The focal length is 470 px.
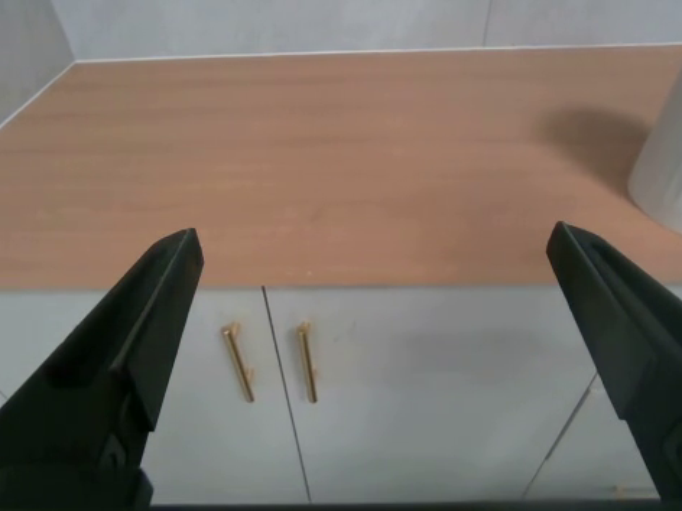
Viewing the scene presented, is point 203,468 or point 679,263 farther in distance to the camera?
point 203,468

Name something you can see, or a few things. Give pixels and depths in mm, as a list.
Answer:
- cabinet handles (308, 364): 538 mm

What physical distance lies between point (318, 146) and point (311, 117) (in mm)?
92

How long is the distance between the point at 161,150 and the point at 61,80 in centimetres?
37.7

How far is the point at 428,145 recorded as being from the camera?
2.068ft

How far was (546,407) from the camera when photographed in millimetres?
659

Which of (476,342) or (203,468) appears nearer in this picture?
(476,342)

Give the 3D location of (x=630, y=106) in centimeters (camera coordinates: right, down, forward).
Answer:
(43.4, -22.4, 70.1)

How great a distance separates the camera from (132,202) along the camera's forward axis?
55.2 cm

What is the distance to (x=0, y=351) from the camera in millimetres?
586

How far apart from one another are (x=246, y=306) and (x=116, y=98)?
0.512 m

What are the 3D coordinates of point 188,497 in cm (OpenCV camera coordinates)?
(-33.1, 52.4, 99.8)

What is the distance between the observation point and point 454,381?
60.8cm

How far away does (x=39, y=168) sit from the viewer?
2.043 feet

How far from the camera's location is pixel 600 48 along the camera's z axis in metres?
0.888

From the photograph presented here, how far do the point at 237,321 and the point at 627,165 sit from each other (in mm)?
509

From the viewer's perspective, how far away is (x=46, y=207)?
1.816ft

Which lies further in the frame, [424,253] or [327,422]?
[327,422]
